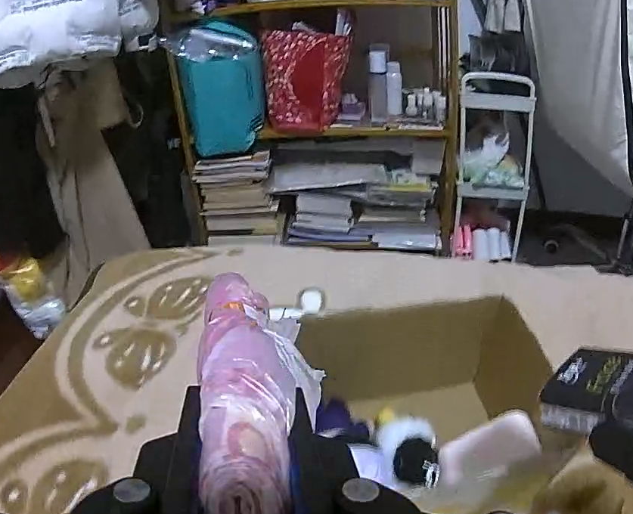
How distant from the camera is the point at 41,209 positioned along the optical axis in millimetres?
984

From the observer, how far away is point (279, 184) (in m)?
1.211

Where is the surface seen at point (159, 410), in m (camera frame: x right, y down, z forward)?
(-0.144, 0.143, 0.401)

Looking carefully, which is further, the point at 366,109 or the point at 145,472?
the point at 366,109

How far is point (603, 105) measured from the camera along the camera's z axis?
28.00 inches

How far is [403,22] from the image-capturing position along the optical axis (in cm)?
116.4

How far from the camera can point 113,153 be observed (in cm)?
108.9

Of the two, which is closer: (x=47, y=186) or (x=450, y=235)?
(x=47, y=186)

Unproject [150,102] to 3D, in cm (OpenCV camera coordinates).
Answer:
(-43.9, -42.9, 116.9)

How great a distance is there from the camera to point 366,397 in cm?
39.7

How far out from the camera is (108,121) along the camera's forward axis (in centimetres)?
104.5

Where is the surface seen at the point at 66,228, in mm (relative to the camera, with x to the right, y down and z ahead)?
(-634, -79, 1073)

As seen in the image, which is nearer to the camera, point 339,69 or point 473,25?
point 339,69

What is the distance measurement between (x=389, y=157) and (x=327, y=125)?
0.675 ft

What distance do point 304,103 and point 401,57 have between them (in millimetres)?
347

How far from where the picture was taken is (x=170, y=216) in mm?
1246

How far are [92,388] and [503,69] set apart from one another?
1058mm

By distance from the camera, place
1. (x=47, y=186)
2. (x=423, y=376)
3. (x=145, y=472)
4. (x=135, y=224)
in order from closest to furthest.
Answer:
(x=145, y=472)
(x=423, y=376)
(x=47, y=186)
(x=135, y=224)

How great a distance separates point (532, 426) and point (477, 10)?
121.7 centimetres

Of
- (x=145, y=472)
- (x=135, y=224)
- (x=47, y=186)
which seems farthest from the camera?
(x=135, y=224)

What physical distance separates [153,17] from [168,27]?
0.063m

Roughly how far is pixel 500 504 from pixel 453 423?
106mm

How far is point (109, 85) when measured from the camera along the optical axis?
102.1 centimetres
